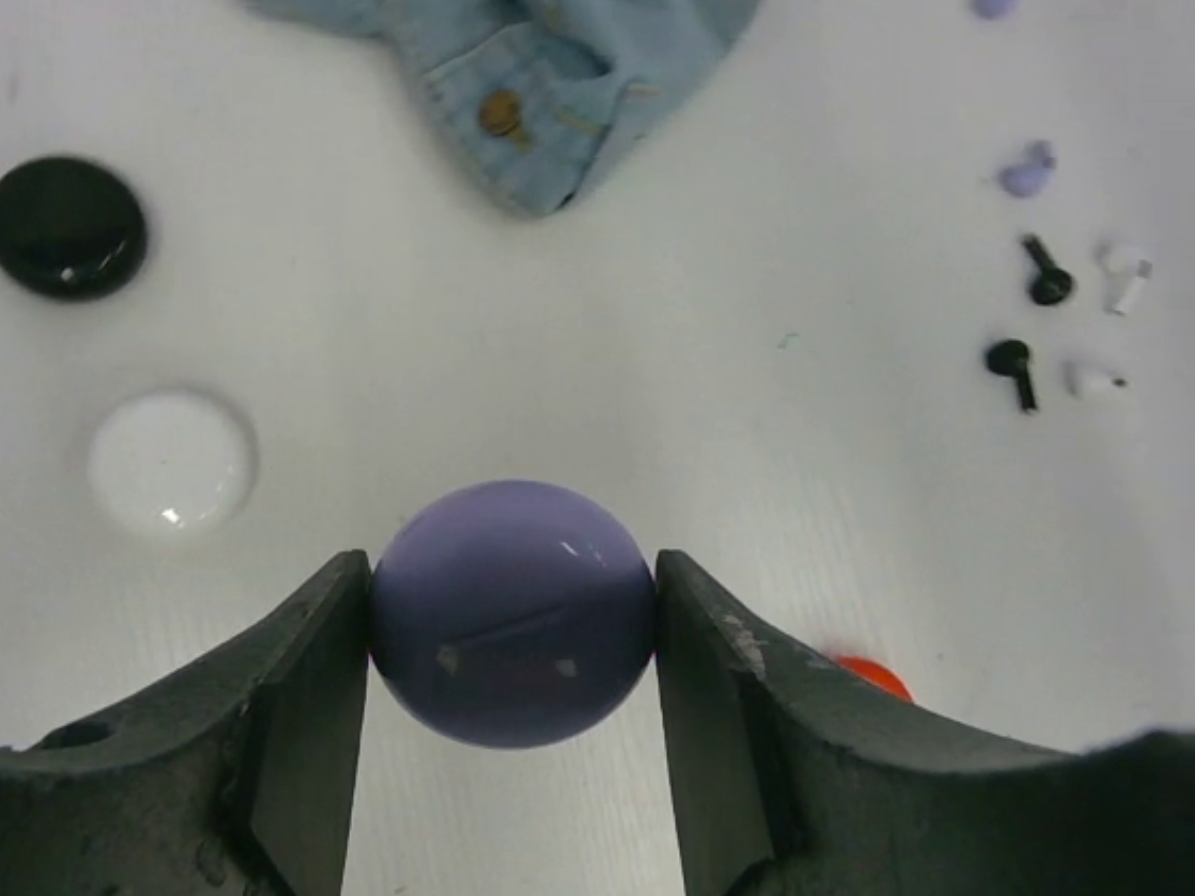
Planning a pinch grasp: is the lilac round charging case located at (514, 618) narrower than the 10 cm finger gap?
Yes

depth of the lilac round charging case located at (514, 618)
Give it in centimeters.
12.9

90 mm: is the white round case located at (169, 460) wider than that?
No

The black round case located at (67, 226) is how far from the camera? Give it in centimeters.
26.8

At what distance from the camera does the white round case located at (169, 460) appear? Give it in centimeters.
26.4

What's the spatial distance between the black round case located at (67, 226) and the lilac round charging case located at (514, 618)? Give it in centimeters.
22.6

